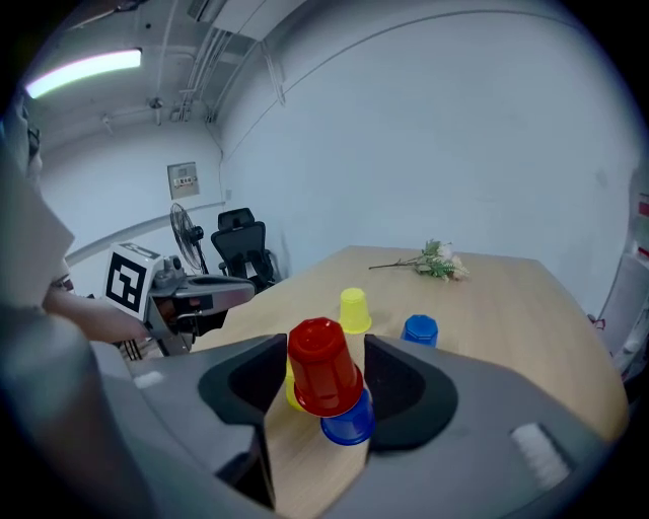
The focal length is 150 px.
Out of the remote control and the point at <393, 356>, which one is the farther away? not in the image
